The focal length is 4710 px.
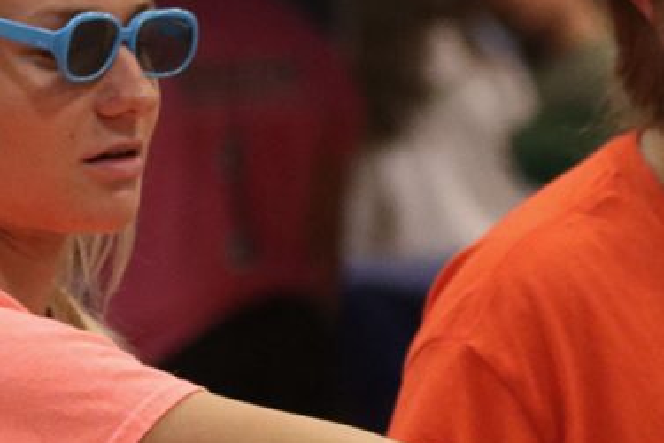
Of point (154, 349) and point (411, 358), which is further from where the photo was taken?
point (154, 349)

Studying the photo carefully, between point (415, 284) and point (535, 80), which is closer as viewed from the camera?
point (415, 284)

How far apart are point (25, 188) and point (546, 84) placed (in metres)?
10.4

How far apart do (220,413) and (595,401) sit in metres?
1.06

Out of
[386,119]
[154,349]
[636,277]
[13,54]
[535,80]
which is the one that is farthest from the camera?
[535,80]

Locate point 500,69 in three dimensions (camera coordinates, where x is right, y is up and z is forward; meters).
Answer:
(0.58, 0.52, 16.24)

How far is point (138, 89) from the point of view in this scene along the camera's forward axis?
12.8 feet

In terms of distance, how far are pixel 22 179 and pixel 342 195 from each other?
25.4 feet

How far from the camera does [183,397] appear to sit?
11.4ft

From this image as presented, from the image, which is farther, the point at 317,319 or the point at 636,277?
the point at 317,319

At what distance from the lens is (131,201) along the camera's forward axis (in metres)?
3.96

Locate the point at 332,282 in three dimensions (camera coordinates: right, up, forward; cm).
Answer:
(0, -15, 1123)

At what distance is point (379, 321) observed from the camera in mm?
10654

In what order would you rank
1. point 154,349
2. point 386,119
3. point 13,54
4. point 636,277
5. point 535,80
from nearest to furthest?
point 13,54 < point 636,277 < point 154,349 < point 386,119 < point 535,80

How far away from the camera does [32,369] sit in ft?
11.6

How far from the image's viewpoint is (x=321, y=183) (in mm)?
11209

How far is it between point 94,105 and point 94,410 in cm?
46

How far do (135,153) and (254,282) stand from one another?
21.8 ft

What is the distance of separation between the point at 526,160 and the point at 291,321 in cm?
269

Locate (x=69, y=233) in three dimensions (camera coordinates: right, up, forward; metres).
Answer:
(-0.22, -0.01, 4.01)

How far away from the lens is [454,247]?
13.1 m

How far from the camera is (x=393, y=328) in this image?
10.6m

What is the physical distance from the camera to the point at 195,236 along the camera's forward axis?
10425 mm
